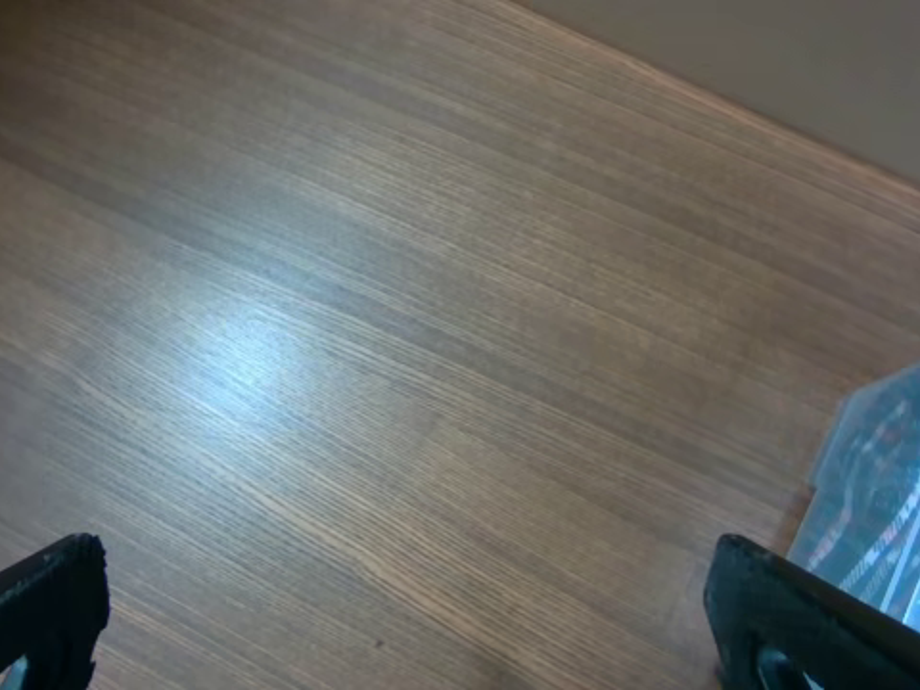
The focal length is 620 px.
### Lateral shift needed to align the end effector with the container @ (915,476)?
21.5 cm to the right.

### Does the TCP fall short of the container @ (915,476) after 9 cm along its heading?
Yes

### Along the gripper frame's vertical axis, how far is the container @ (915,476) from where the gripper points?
9.3 cm down.

